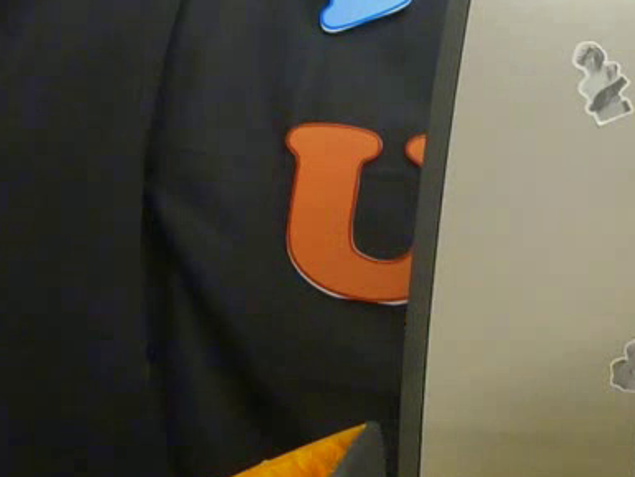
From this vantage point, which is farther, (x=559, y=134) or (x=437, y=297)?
(x=437, y=297)

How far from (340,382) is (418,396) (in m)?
0.45

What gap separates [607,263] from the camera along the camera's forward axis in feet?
0.95

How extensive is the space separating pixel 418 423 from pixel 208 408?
58.1 centimetres

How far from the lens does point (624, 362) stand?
0.29m

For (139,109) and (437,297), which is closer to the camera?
(437,297)

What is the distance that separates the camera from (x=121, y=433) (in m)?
0.72

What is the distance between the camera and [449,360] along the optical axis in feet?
1.09

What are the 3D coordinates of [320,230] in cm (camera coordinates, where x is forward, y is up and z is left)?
(76.8, 1.3, -0.4)

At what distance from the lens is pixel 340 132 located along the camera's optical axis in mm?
756

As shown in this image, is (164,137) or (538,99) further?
(164,137)

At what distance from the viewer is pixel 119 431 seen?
0.72m

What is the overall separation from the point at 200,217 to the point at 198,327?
192 mm

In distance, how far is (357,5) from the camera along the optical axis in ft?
2.47

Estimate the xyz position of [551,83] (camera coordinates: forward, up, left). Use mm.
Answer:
(291, 111, -141)

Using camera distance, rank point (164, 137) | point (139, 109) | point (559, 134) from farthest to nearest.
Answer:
1. point (164, 137)
2. point (139, 109)
3. point (559, 134)

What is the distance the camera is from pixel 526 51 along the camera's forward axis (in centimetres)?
29.5

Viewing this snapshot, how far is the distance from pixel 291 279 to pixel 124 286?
25.4 centimetres

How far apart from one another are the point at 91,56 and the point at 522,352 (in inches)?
25.67

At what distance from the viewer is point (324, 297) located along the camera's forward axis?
76.4 centimetres

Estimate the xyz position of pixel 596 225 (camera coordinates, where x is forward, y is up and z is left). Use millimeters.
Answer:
(290, 8, -170)

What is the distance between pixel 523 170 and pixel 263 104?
553 mm

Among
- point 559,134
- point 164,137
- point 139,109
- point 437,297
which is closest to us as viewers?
point 559,134
